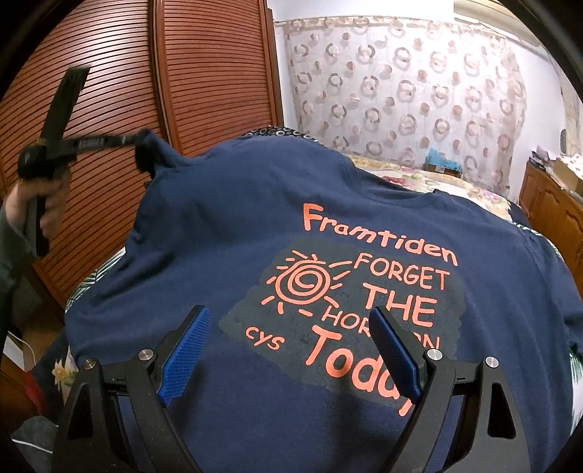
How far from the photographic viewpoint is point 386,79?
151.9 cm

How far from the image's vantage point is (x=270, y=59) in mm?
1142

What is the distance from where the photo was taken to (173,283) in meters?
0.21

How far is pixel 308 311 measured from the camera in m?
0.18

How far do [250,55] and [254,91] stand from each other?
0.24 meters

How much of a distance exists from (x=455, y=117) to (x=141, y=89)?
83.15 inches

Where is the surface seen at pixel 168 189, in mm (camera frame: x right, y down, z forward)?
(-142, -71, 241)

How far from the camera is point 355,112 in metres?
1.86

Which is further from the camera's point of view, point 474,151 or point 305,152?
point 474,151

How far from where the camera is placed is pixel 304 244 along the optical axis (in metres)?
0.25

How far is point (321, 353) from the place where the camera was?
150mm

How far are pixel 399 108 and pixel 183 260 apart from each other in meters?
2.13

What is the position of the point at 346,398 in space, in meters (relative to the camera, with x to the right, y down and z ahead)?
(0.033, 0.089, 0.122)

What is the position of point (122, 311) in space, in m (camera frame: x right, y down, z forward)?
(-0.167, 0.059, 0.187)

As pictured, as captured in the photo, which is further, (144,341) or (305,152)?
(305,152)

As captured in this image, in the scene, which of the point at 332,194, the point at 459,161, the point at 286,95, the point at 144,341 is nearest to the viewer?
the point at 144,341

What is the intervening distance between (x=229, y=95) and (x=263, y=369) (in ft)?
4.22

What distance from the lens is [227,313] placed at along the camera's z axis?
183 millimetres

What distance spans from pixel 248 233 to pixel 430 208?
0.25m

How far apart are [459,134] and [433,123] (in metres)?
0.24

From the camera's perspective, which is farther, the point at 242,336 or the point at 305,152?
the point at 305,152

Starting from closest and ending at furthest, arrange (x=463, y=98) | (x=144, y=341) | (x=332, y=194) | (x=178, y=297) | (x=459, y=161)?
(x=144, y=341) < (x=178, y=297) < (x=332, y=194) < (x=463, y=98) < (x=459, y=161)

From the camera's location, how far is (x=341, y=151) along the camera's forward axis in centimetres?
217.0
